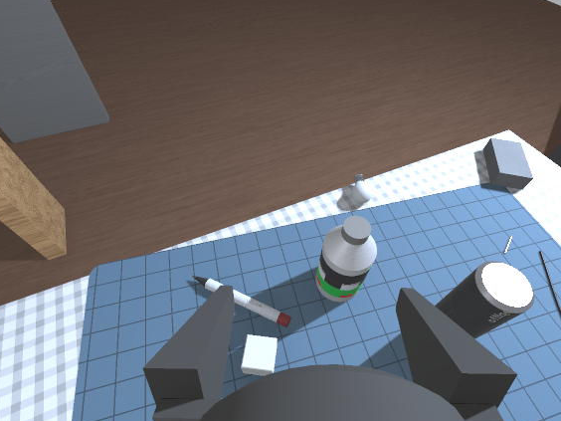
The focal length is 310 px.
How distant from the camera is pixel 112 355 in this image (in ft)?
1.217

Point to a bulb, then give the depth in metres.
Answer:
(361, 190), 0.492 metres

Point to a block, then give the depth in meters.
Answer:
[259,355], 0.339 meters

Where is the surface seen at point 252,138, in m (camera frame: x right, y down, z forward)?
(-0.184, -0.471, 2.024)

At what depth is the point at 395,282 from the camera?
42.9cm

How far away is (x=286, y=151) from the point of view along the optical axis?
1.952 meters

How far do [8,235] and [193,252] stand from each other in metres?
1.635

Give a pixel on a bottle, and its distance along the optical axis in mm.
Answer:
[345, 259], 336 mm

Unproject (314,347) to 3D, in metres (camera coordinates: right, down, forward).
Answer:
(0.042, 0.168, 0.376)

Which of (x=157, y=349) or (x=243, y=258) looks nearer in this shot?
(x=157, y=349)

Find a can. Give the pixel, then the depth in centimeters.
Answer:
(487, 298), 28.0 centimeters

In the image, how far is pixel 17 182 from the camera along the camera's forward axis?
1.284m

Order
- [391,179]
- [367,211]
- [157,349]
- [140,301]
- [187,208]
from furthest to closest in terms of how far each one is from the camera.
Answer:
[187,208]
[391,179]
[367,211]
[140,301]
[157,349]

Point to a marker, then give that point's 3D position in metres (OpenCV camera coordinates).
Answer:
[249, 303], at (-0.040, 0.118, 0.396)

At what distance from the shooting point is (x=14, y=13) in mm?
1531

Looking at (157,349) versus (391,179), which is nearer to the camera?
(157,349)

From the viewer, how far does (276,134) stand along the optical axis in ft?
6.731

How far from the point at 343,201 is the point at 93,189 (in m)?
1.677

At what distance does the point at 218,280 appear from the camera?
1.411 feet

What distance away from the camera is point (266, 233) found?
1.567ft

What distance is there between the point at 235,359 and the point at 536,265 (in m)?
0.453

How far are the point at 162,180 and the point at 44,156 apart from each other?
76.5 cm
